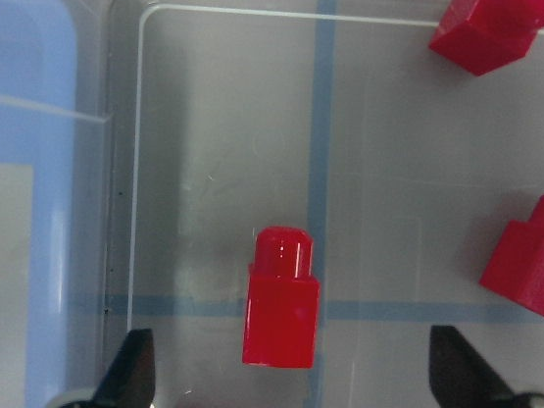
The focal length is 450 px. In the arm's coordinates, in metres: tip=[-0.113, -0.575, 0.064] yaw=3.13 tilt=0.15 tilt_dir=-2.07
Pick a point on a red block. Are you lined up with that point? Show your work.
Red block: at (280, 303)
Spot straight below the gripper: (278, 312)
Gap right in the image ≈ 0.001 m
Gap up in the image ≈ 0.003 m
Image right, in the arm's axes = (cos(yaw), sin(yaw)) = (cos(3.13), sin(3.13)) = (-1.000, 0.012)
Image up, in the arm's axes = (-sin(yaw), cos(yaw)) = (-0.012, -1.000)
Move = gap right · image right + gap up · image up = 0.001 · (-1.000, 0.012) + 0.003 · (-0.012, -1.000) = (-0.001, -0.003) m
Goal = tip + move = (-0.113, -0.575) + (-0.001, -0.003) = (-0.114, -0.578) m
Distance to move = √((-0.001)² + (-0.003)²) = 0.003 m
Lined up (within 0.02 m)? 0.003 < 0.02, so yes
